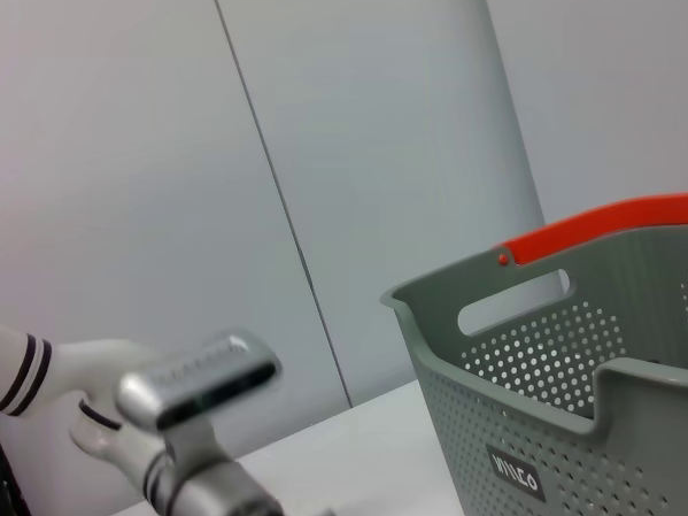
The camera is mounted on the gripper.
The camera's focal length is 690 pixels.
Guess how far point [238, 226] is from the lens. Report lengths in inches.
around 34.0 in
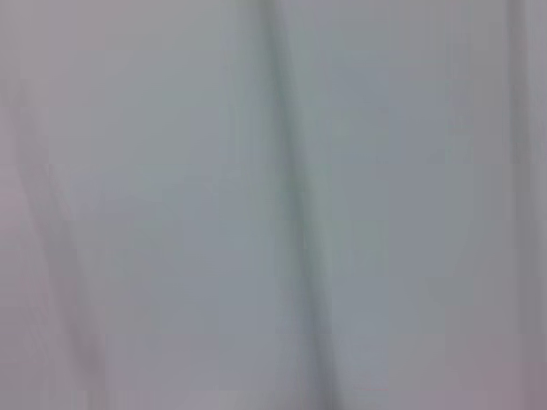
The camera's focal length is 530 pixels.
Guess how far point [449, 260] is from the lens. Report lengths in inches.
around 18.6 in
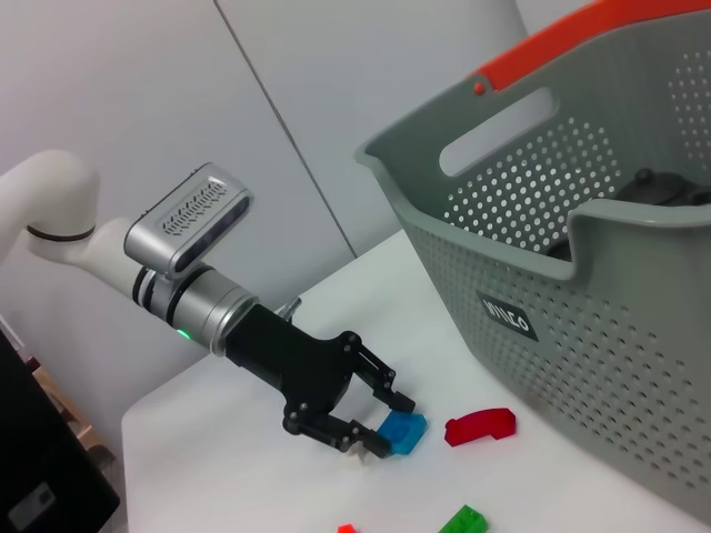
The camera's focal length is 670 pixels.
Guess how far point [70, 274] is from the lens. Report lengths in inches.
around 31.0 in
